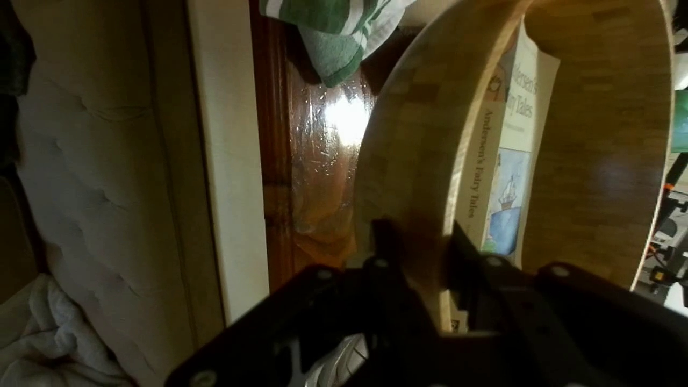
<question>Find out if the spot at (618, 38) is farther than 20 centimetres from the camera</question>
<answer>yes</answer>
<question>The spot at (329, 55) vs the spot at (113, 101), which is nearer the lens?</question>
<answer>spot at (329, 55)</answer>
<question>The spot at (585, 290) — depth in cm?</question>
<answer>11.2</answer>
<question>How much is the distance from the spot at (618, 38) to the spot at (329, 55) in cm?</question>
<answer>22.6</answer>
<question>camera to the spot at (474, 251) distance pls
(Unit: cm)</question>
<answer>13.8</answer>
